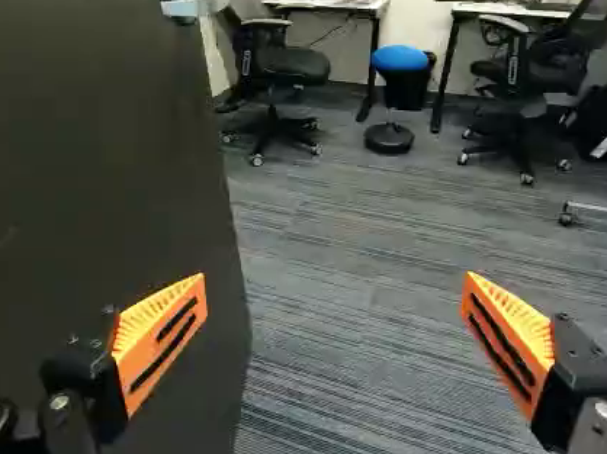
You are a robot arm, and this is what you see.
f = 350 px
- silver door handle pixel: Not in frame.
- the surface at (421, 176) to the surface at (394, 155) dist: 0.27 m.
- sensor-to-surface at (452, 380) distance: 1.05 m.
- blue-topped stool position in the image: (402, 60)
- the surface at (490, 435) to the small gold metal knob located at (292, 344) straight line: No small gold metal knob visible.
